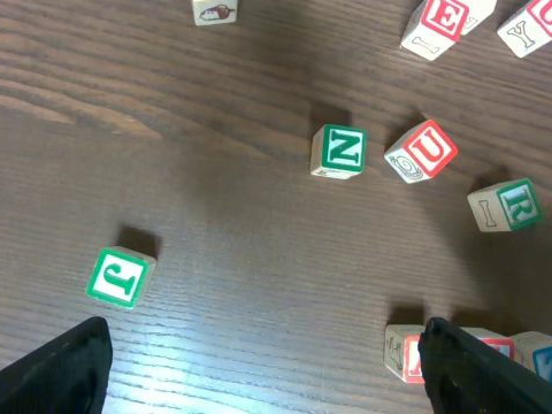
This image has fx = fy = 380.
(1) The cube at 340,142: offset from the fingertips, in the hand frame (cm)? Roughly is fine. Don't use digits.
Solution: Right five centimetres, then up zero centimetres, then forward seventeen centimetres.
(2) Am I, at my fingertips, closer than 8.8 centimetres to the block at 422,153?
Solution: No.
